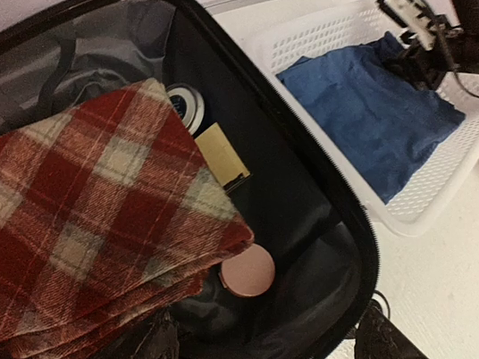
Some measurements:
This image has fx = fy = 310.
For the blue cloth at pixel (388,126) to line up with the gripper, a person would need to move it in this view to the left.
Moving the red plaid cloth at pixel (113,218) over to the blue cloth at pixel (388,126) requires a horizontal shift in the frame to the right.
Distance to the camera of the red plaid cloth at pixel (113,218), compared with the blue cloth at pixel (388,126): closer.
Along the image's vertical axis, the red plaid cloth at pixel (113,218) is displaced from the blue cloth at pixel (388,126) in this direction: down.
